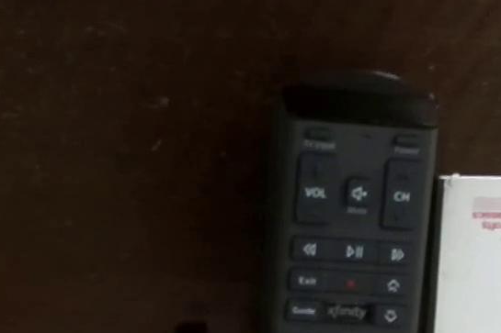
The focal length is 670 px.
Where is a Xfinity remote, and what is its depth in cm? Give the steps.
Pixel: (355, 120)
Edge pixels: (266, 281), (420, 291)
Size in the image = √((420 - 266)² + (291 - 281)²) = 154 px
Real size ≈ 4.6 cm
Distance from the camera = focal length · real size / size in the image = 670 · 4.6 / 154 = 20.0 cm
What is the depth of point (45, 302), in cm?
23.9
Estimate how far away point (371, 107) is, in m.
0.19
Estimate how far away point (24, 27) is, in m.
0.22
